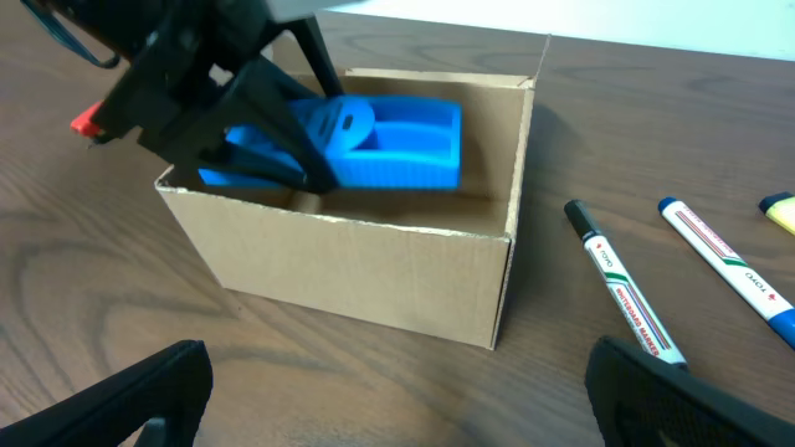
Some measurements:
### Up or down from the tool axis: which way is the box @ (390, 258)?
down

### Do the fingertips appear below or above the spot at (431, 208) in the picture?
below

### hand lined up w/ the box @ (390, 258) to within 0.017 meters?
no

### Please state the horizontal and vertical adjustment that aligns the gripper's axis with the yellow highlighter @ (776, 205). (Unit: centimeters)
right 26.9 centimeters, down 3.5 centimeters

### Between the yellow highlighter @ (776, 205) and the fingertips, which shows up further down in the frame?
the fingertips

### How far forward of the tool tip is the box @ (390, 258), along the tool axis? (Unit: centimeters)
10.1 centimeters

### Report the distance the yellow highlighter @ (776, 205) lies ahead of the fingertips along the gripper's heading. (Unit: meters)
0.191 meters

